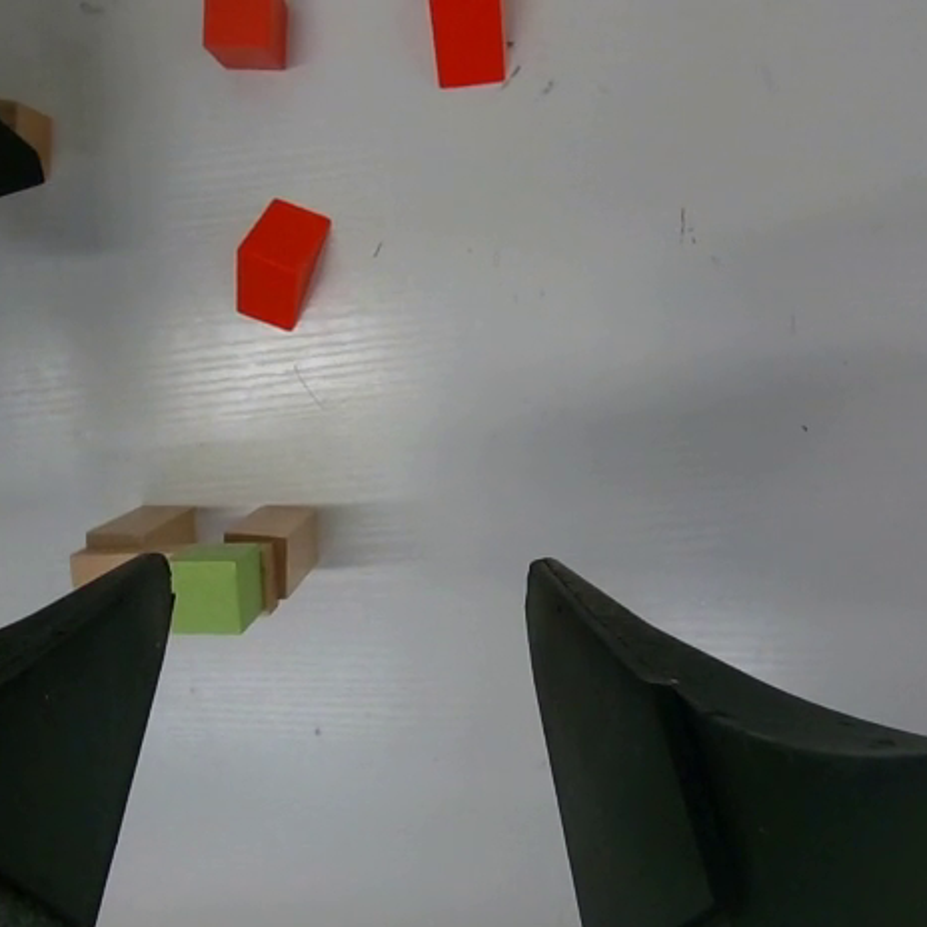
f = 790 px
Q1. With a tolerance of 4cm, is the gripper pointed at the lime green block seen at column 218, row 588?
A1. No.

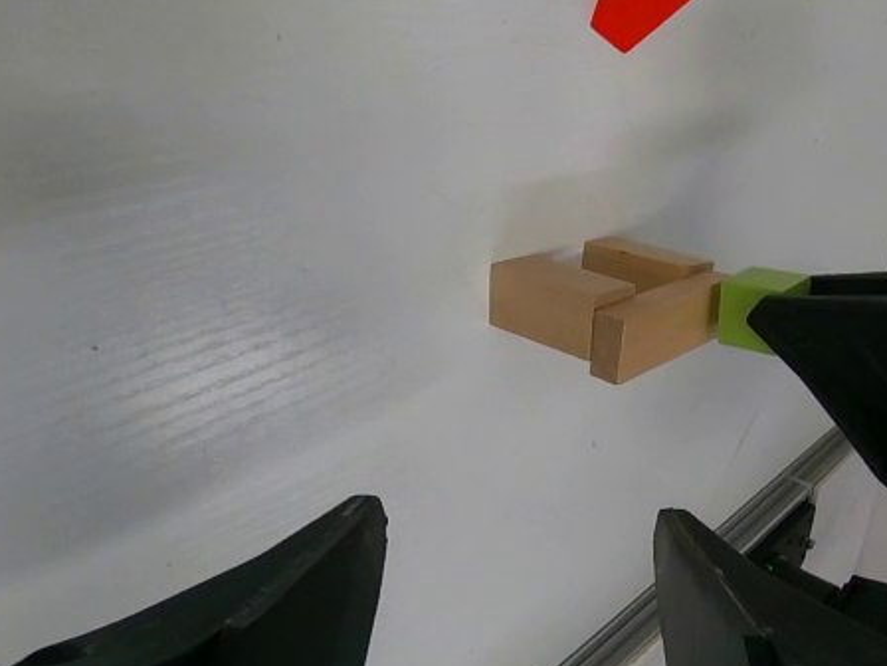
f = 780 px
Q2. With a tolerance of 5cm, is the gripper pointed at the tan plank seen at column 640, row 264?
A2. No.

